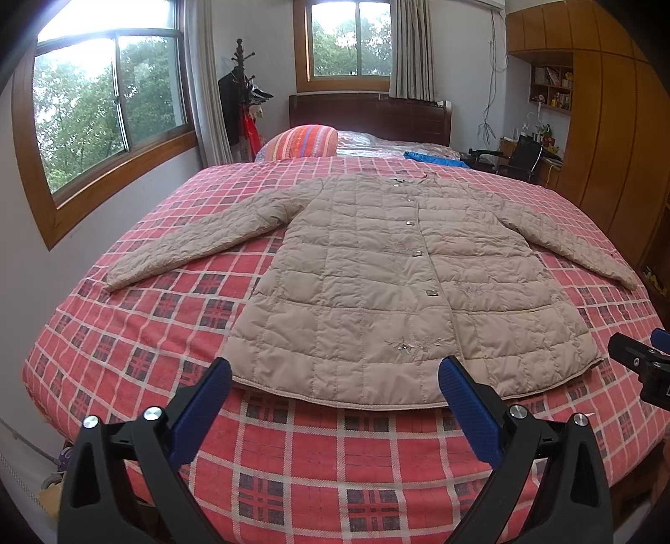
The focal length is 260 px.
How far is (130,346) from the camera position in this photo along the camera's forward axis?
26.0cm

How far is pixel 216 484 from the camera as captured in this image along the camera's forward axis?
157 millimetres

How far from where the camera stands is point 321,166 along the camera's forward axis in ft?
2.43

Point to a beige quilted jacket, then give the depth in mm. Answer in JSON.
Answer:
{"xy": [402, 289], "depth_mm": 309}

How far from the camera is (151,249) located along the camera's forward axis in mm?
410

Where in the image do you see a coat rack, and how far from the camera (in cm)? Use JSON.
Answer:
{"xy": [243, 96], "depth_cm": 176.3}

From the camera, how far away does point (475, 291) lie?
30.1 centimetres

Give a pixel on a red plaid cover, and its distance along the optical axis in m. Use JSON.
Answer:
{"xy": [318, 460], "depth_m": 0.182}

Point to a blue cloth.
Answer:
[436,160]

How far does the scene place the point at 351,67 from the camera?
2.09 m

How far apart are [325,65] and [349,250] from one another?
2.96 m

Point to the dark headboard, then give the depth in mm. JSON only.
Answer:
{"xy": [369, 115], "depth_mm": 2325}

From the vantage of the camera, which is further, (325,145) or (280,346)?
(325,145)

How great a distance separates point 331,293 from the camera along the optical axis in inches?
12.05

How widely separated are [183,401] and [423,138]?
3007 mm

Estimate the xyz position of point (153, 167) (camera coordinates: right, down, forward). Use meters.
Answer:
(-1.172, -0.752, 1.232)

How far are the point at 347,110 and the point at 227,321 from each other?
280.2 centimetres

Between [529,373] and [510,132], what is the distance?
327.2cm

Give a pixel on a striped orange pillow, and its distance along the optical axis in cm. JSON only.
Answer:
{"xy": [306, 142], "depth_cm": 143.9}

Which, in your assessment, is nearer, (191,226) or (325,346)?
(325,346)

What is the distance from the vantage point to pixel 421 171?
0.69m

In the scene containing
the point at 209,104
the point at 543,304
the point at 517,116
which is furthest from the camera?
the point at 517,116

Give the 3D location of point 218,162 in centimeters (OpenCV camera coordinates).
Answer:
(-95.3, -100.4, 180.1)
